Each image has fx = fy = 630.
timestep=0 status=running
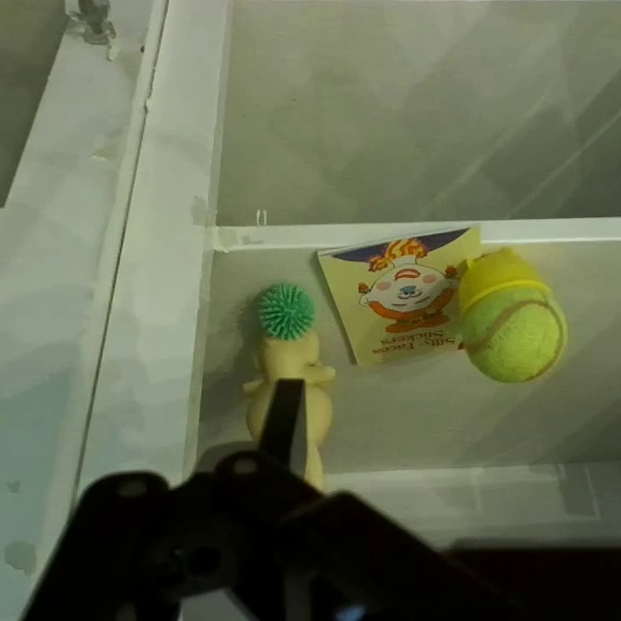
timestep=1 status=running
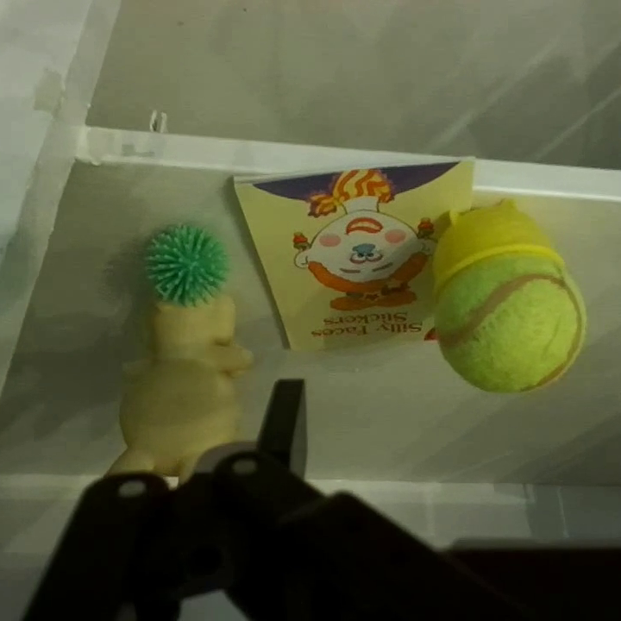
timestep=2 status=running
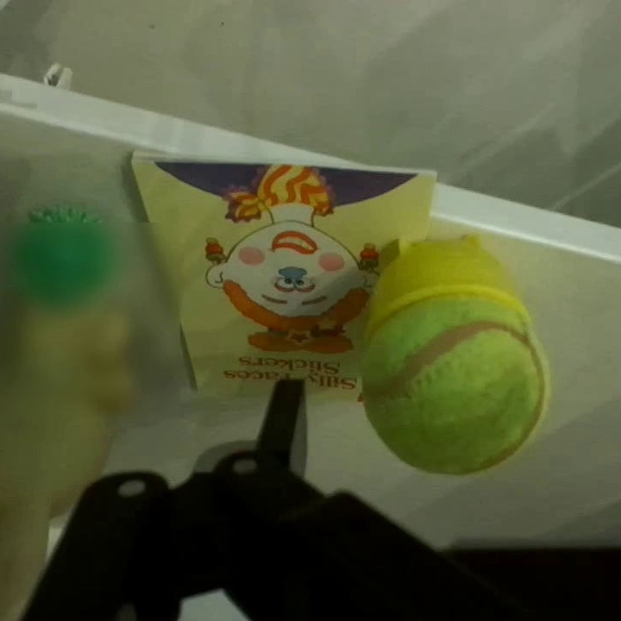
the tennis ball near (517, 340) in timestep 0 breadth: 6.0 cm
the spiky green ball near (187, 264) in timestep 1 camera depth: 27.8 cm
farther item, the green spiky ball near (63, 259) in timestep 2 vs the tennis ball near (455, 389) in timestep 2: the green spiky ball
